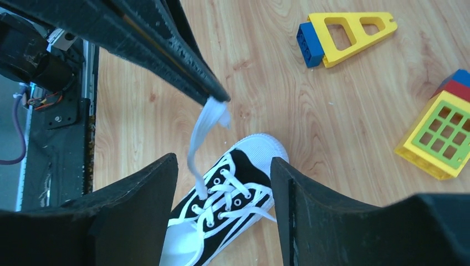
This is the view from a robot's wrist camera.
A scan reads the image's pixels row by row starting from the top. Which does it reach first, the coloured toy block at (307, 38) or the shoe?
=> The coloured toy block.
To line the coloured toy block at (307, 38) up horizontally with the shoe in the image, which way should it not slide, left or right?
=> Right.
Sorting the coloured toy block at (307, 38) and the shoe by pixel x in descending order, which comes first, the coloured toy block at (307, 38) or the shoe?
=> The coloured toy block.
